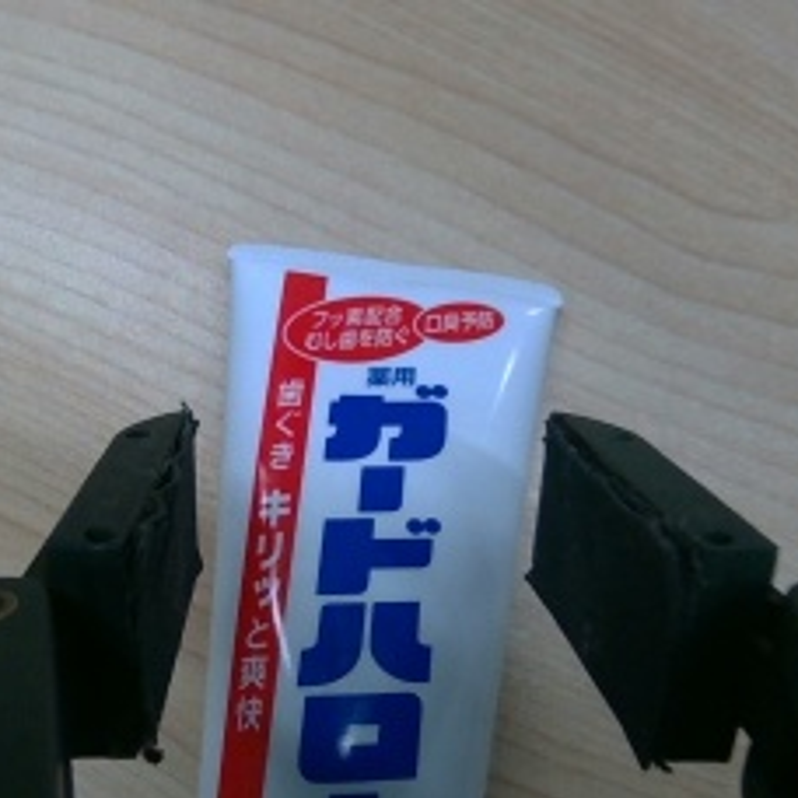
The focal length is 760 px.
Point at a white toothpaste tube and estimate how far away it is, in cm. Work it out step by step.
Location: (376, 579)
Edges: (218, 541), (515, 559)
Apparent size = √((515 − 218)² + (559 − 541)²) = 298 px
Actual size ≈ 4.9 cm
Depth = focal length × actual size ÷ apparent size = 760 × 4.9 ÷ 298 = 12.5 cm
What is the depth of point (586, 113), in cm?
15.1
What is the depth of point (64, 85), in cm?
15.4
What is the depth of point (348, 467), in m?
0.124
